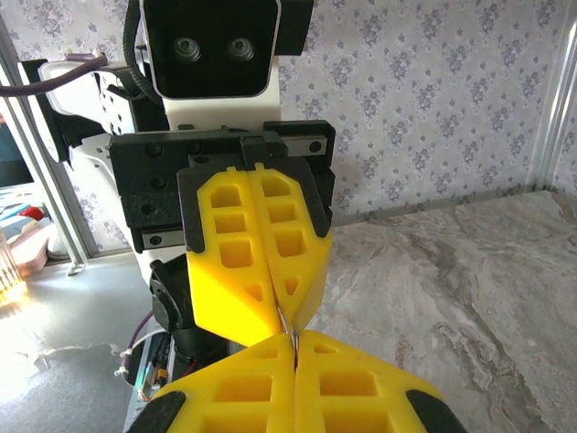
> What's the z-distance of the point at [486, 63] from the camera, in inches?
27.3
> In the actual world, the point at [518, 63] is how far from the point at [242, 287], in inches?
32.7
> Of the point at [402, 384] and the point at [242, 287], is the latter farther from the camera? Reply YES or NO.
YES
> Distance of the point at [293, 236] from the lens, in inches?
5.0
> Estimate depth: the point at [518, 63]. (Unit: inches)
27.8
> Which sits closer to the camera, the point at [234, 187] or the point at [465, 59], in this frame?
point at [234, 187]
> How far do you reckon the point at [486, 63] is from the point at [402, 384], in inches?
31.6
